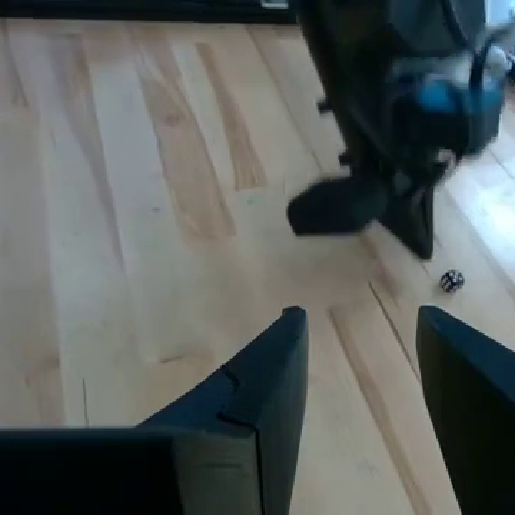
How big is the gap between the gripper tips and the small die at (x=452, y=279)? Answer in a sentence.
Answer: I estimate 294 mm.
